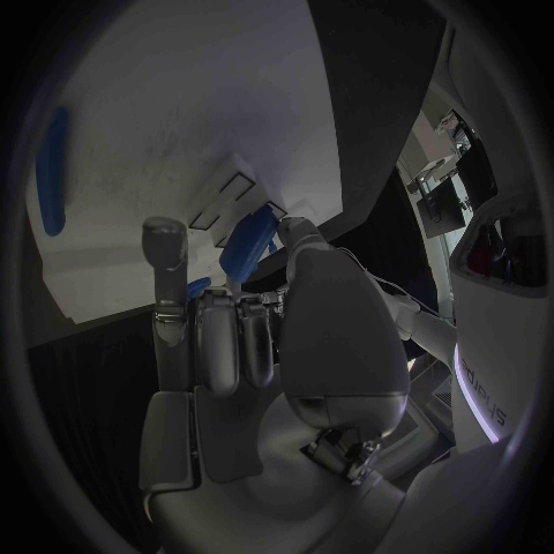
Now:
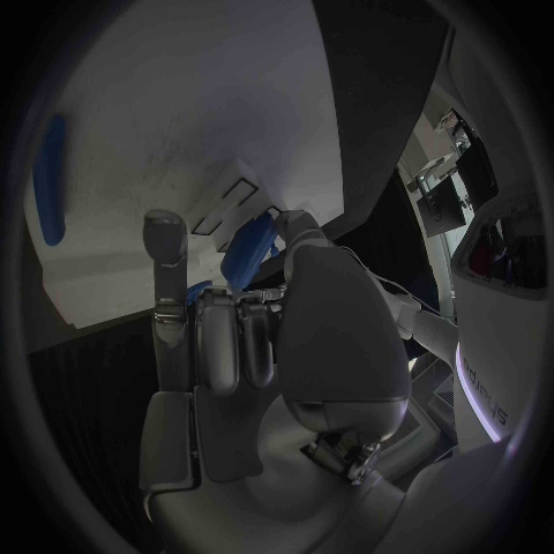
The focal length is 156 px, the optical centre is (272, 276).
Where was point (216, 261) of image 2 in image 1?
[214, 257]
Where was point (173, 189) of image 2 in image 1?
[171, 183]
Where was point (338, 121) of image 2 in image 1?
[335, 118]
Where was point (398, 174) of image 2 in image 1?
[398, 175]
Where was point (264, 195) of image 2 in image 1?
[262, 191]
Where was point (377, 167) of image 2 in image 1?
[376, 166]
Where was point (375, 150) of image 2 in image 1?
[373, 148]
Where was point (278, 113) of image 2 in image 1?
[275, 109]
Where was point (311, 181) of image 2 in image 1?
[308, 178]
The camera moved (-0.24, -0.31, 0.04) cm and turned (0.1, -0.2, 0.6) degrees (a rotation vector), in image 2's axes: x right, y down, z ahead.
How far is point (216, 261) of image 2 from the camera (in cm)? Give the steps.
Same point in image 1: (214, 257)
Lens distortion: small
Without the rotation = (214, 257) rotated by (-0.1, 0.2, -0.6) degrees = (214, 258)
Shift in y = 258 − 261 = -3 px, too small to triangulate
Estimated depth ≈ 23.0 cm
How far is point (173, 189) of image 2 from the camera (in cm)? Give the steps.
Same point in image 1: (171, 183)
Lens distortion: too large to triangulate
Estimated depth ≈ 7.8 cm
